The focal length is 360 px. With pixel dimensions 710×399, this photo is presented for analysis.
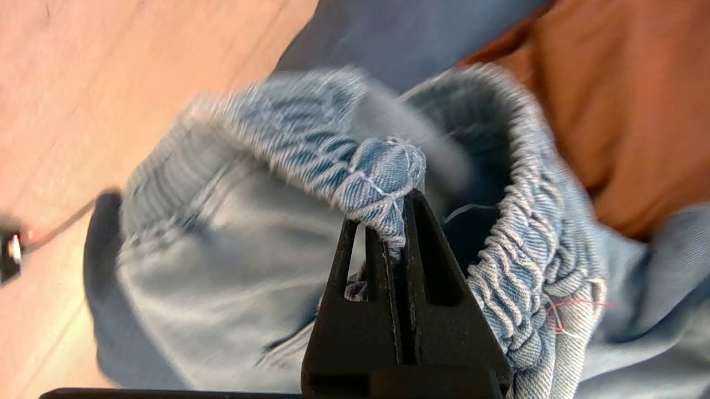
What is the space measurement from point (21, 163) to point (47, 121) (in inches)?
4.18

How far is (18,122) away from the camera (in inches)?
30.09

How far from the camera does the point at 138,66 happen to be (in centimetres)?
78.2

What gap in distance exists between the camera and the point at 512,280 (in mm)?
125

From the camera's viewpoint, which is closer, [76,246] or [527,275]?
[527,275]

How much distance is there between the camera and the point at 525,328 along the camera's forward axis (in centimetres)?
12.9

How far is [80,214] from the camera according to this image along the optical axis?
815 mm

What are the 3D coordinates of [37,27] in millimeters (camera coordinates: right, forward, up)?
(-625, 725, 348)

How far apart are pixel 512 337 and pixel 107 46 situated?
3.044ft

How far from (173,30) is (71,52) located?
8.25 inches

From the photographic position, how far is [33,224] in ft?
2.62

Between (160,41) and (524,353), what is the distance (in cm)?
89.2

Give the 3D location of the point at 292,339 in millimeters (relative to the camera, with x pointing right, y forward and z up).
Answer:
(-28, 169, -65)

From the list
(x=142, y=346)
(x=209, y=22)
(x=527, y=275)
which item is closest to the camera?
(x=527, y=275)

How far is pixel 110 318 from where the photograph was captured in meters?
0.27

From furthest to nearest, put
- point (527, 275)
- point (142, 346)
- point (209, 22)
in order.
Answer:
1. point (209, 22)
2. point (142, 346)
3. point (527, 275)

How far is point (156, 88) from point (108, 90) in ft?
0.32

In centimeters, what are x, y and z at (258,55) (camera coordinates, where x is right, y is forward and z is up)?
(-21.2, 81.7, 33.3)

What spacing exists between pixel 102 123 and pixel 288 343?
848 millimetres

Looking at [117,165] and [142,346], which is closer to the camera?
[142,346]

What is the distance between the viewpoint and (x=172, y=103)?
813 mm

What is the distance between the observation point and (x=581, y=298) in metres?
0.13

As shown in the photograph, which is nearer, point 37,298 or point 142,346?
point 142,346
